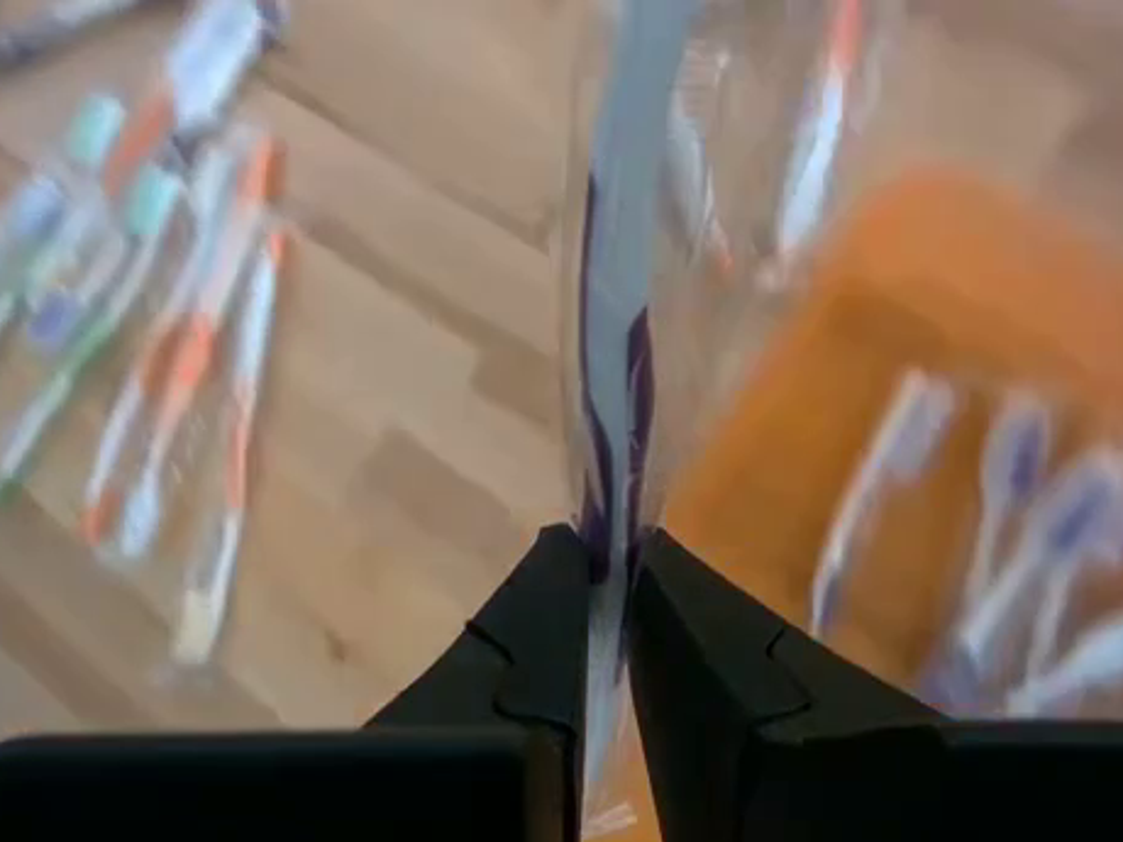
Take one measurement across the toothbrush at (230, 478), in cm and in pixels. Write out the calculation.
True size ≈ 18.9 cm
Endpoints: (192, 664), (281, 229)
Size in the image = √((281 − 192)² + (664 − 229)²) = 444 px
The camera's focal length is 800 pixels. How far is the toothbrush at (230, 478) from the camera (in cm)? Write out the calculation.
Distance = focal length × true size / size in the image = 800 × 18.9 / 444 = 34.1 cm
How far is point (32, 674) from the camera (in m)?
0.374
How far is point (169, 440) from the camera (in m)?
0.341
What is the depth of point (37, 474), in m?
0.369
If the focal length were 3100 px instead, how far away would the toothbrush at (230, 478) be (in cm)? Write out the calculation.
Distance = focal length × true size / size in the image = 3100 × 18.9 / 444 = 132.0 cm
